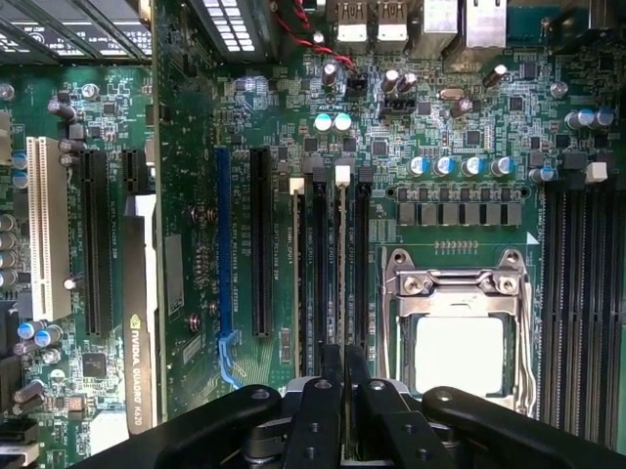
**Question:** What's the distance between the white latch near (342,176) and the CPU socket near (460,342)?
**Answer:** around 99 millimeters

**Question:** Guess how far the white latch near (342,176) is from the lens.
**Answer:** around 170 millimeters

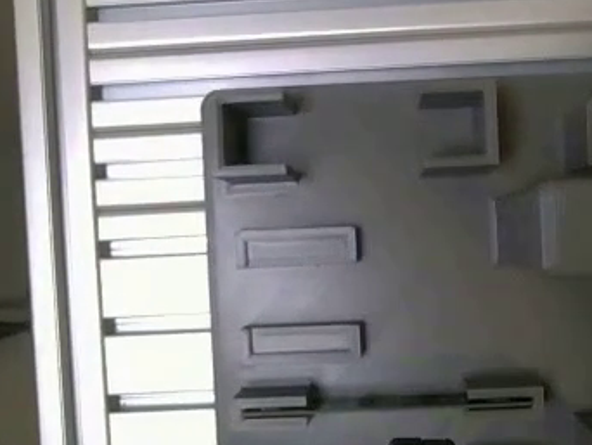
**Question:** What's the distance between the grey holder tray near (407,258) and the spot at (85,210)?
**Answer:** around 167 millimeters

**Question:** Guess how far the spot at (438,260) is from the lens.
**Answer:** around 328 millimeters

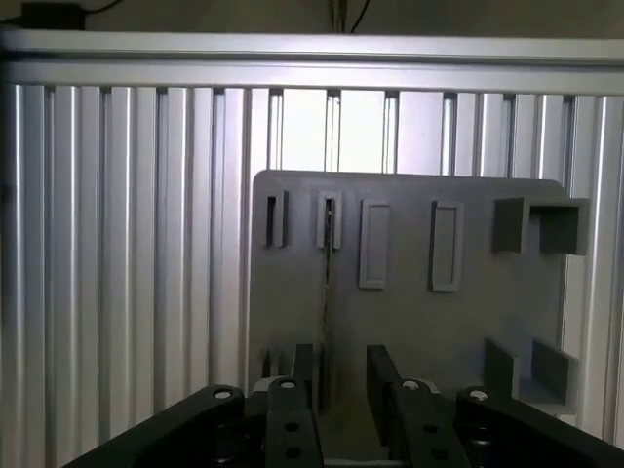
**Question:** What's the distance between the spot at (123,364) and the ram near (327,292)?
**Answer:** around 155 millimeters

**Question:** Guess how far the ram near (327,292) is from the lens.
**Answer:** around 257 millimeters

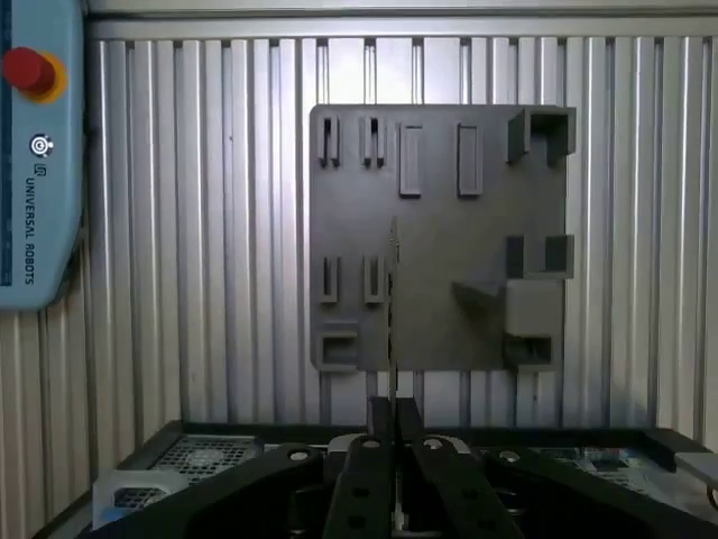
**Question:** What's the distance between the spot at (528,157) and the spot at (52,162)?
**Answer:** around 369 millimeters

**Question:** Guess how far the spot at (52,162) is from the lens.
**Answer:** around 327 millimeters

